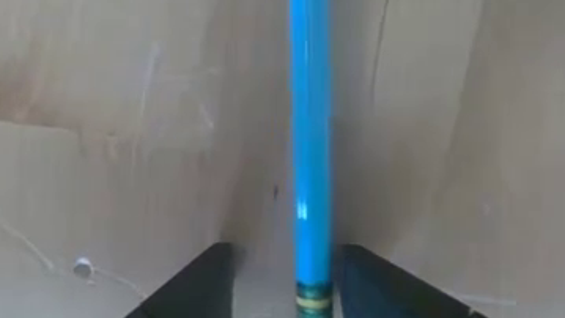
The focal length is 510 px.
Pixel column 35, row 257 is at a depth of four inches.
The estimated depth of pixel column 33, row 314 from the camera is four inches.
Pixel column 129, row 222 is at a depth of four inches.
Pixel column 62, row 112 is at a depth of four inches.
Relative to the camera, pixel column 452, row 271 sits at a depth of four inches.
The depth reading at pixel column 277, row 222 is four inches.
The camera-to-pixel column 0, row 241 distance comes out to four inches.
